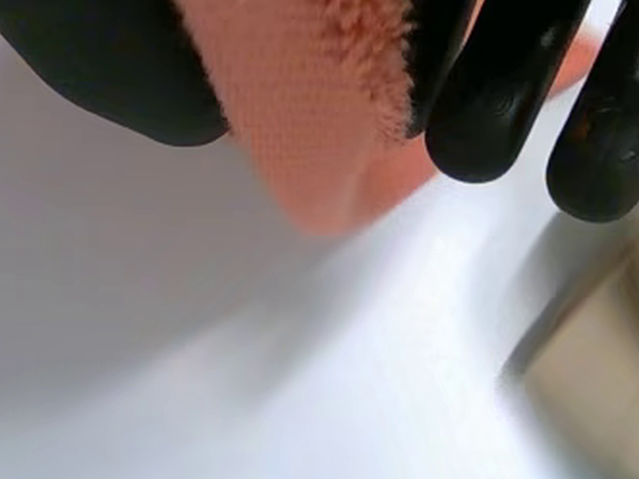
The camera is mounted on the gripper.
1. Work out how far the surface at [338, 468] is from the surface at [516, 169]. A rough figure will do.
approx. 163 mm
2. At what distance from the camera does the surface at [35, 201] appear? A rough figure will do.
approx. 180 mm
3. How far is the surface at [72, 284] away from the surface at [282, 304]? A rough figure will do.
approx. 61 mm
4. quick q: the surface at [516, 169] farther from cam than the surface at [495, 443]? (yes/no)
yes
